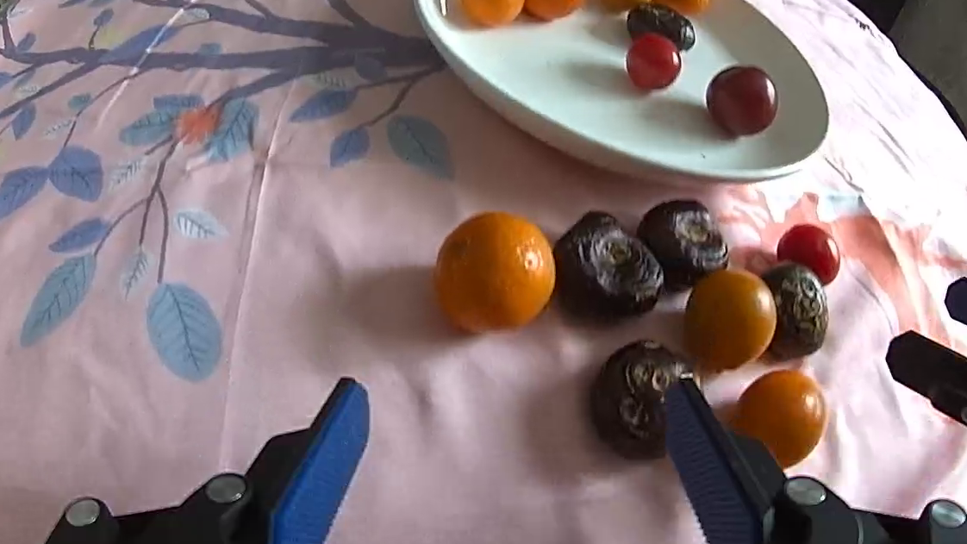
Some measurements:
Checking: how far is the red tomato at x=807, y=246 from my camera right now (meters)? 0.213 metres
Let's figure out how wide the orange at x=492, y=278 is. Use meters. 0.040 metres
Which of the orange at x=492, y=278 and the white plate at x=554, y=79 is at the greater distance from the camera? the white plate
